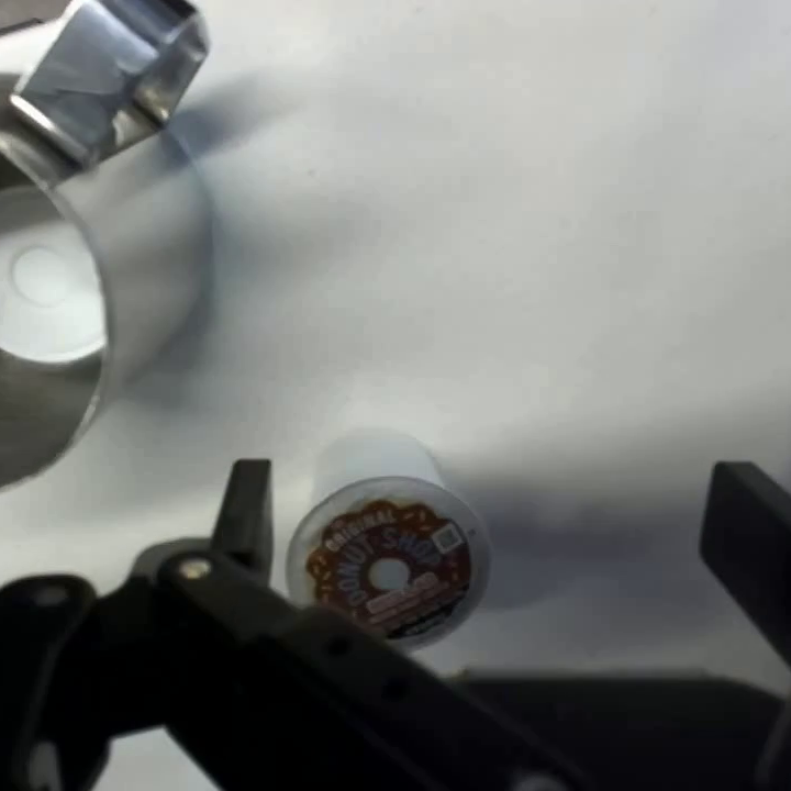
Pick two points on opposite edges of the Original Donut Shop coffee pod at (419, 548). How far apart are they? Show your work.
Actual span ≈ 4.6 cm
Edges: (317, 504), (487, 578)
Apparent span = √((487 - 317)² + (578 - 504)²) = 185 px
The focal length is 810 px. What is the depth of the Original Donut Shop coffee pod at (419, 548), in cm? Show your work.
Depth = focal length · actual span / apparent span = 810 · 4.6 / 185 = 20.1 cm
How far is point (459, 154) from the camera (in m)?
0.203
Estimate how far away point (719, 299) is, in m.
0.217
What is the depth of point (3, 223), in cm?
16.0
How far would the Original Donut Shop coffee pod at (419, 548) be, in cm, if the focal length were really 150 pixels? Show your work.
Depth = focal length · actual span / apparent span = 150 · 4.6 / 185 = 3.7 cm
